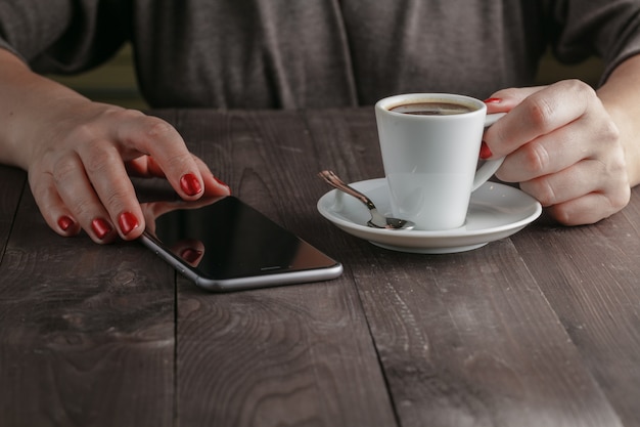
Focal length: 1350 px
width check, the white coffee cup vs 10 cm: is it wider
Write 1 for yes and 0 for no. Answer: 0
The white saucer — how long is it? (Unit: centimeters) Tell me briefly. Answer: Roughly 12.2 cm at its longest.
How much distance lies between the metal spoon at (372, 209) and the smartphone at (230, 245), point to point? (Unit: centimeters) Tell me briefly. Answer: About 9.5 cm.
